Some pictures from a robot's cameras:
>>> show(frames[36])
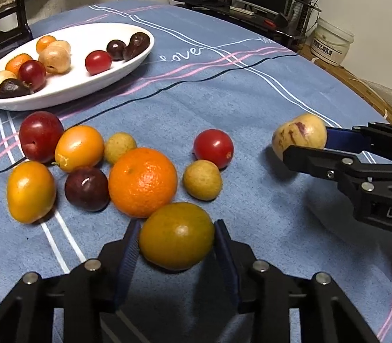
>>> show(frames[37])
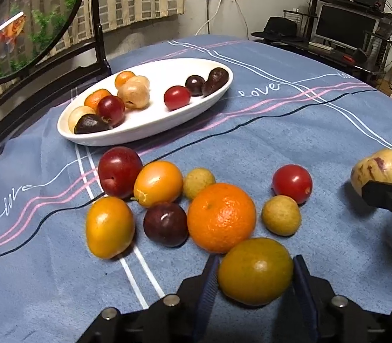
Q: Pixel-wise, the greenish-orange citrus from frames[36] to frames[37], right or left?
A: Right.
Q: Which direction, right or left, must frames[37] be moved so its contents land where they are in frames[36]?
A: Left.
